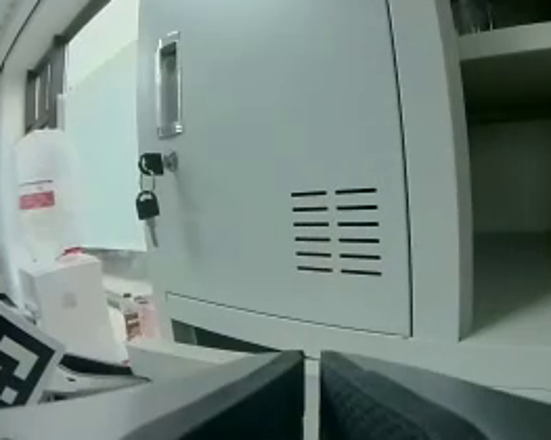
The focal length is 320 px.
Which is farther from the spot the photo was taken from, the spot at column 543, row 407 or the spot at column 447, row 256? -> spot at column 447, row 256
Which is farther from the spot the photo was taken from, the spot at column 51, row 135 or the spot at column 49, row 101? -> spot at column 49, row 101
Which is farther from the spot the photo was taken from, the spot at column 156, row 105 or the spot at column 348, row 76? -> spot at column 156, row 105
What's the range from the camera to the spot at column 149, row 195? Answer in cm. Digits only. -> 28.9
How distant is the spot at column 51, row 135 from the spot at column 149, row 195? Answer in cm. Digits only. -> 118.5
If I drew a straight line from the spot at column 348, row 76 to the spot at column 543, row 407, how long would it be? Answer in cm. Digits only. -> 19.9
